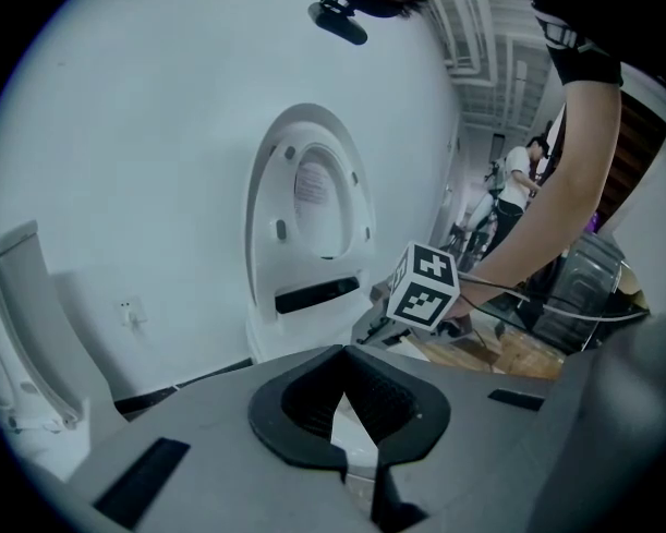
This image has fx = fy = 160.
Operator: How far does the spot at pixel <398, 307> lie from the point of view of this shot (centimetres)? Reply in plain English.
Robot: The distance from the camera to the spot at pixel <398, 307> is 18.4 cm.
Operator: The spot at pixel <294, 237> vs the spot at pixel <449, 287>: is the first one nearer the camera? Yes or no?
Robot: no
Operator: For this image, is the spot at pixel <301, 152> less than 60 cm away from the camera? Yes or no?
Robot: yes
Operator: Give the 3D distance separating the spot at pixel <294, 237> and the spot at pixel <387, 185>. Report lengths in centimetres. Reply in plain English.
Robot: Going straight from the spot at pixel <294, 237> to the spot at pixel <387, 185> covers 78.7 cm.
Operator: closer one? the spot at pixel <387, 185> / the spot at pixel <322, 158>
Reply in plain English.
Robot: Comparing the spot at pixel <387, 185> and the spot at pixel <322, 158>, the smaller distance from the camera belongs to the spot at pixel <322, 158>.
